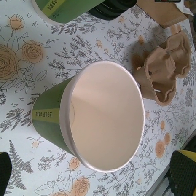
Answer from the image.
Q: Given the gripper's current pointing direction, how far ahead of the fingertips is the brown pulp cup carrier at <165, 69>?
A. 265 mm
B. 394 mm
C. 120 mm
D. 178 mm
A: A
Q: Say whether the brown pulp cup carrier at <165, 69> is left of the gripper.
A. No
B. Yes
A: A
